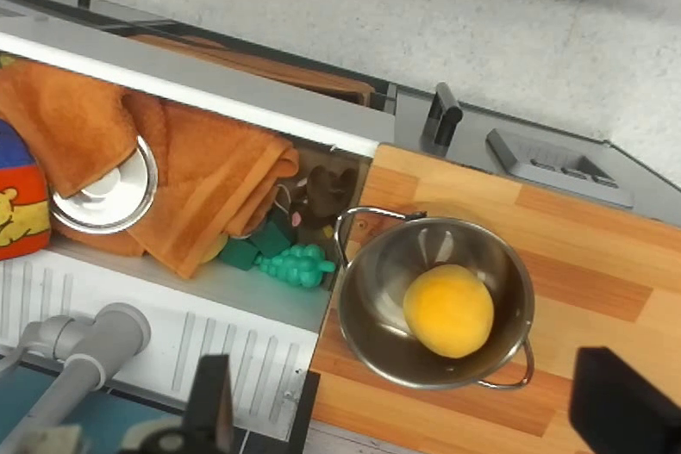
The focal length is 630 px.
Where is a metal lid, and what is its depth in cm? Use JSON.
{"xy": [104, 208], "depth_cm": 56.4}
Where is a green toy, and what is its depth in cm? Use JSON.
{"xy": [300, 266], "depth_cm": 61.7}
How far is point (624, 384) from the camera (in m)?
0.138
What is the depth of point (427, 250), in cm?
47.2
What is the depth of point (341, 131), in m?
0.492
